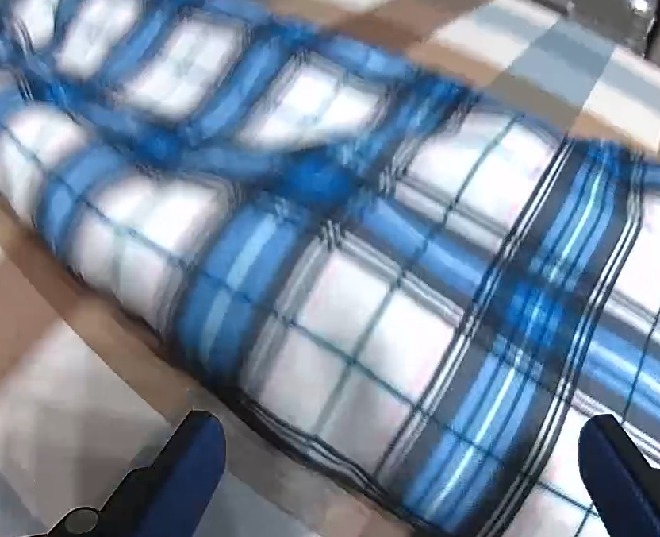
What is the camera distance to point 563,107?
0.969ft

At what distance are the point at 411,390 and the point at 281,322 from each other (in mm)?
45

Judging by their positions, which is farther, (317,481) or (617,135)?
(617,135)

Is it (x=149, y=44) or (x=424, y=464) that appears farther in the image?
(x=149, y=44)

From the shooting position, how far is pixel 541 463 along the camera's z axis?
4.95 inches

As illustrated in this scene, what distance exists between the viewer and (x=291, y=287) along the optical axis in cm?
15.4

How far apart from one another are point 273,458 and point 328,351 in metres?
0.04

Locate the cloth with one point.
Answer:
[470, 288]

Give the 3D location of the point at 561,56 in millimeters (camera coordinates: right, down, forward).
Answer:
(184, -177, 344)

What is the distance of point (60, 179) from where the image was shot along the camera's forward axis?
0.17 m

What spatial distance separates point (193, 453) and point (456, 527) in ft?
0.27

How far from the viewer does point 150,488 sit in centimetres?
8.0

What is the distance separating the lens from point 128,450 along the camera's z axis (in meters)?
0.15

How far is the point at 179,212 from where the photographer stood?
17.0 centimetres

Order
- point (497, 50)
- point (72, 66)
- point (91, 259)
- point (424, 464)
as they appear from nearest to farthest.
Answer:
point (424, 464) → point (91, 259) → point (72, 66) → point (497, 50)

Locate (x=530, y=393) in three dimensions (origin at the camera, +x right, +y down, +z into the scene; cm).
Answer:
(6.0, 3.8, 13.6)

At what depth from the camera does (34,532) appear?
0.13m
